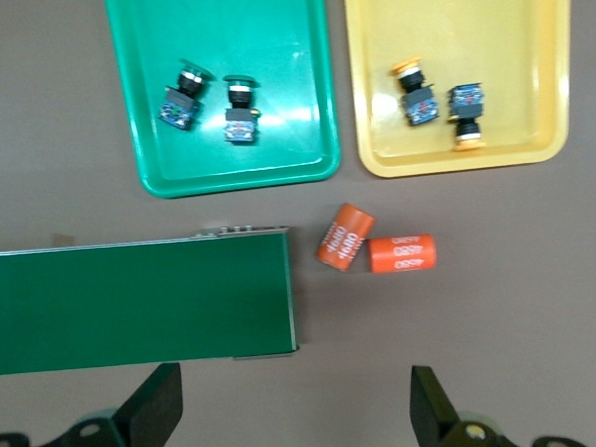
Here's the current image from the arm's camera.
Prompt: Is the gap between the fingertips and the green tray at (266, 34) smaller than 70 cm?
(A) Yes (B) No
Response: A

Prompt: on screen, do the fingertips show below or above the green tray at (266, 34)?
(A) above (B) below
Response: B

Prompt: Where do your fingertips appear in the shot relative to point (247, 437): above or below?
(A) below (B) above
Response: B

